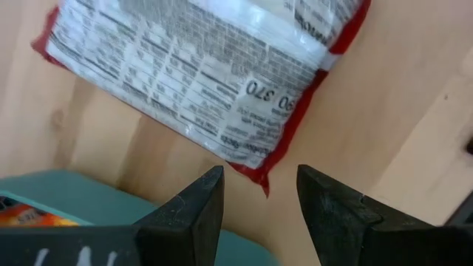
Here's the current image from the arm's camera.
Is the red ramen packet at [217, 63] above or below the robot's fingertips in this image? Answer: above
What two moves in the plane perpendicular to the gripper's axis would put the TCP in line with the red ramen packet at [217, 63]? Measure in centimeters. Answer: left: 1.9cm; up: 4.9cm
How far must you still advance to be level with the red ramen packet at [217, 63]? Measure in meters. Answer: around 0.006m
